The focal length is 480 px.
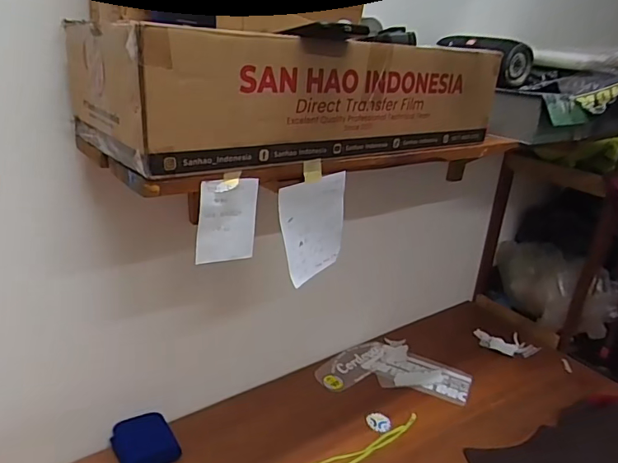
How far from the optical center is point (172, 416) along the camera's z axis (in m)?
1.050

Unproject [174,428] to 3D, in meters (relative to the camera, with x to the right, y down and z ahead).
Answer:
(-0.288, 0.422, 1.029)

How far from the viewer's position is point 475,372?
1290mm

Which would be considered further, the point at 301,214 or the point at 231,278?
the point at 231,278

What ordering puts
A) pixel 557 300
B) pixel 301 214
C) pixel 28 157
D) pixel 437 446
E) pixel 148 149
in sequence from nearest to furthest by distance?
1. pixel 148 149
2. pixel 301 214
3. pixel 28 157
4. pixel 437 446
5. pixel 557 300

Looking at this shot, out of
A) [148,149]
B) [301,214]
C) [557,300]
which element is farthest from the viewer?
[557,300]

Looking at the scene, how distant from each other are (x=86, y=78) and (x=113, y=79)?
10.4 cm

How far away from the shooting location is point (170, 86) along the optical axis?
494 millimetres

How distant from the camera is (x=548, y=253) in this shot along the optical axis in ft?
4.726

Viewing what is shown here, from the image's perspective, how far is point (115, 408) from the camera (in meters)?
0.999

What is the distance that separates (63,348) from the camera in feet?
3.094

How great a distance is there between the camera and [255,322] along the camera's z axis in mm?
1090

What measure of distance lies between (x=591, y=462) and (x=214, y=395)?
0.832 metres

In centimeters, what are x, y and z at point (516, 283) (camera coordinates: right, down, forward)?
(66.0, 16.7, 153.1)

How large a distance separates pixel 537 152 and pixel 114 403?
1.256 m

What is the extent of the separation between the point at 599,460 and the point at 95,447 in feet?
3.470

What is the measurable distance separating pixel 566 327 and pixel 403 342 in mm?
492

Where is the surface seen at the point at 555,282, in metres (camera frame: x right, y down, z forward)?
(0.709, 0.146, 1.381)

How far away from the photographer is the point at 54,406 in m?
0.939

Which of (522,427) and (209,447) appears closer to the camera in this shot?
(209,447)

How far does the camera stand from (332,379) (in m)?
1.243

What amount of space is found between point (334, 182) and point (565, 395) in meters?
0.968

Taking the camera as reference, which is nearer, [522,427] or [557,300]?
[522,427]
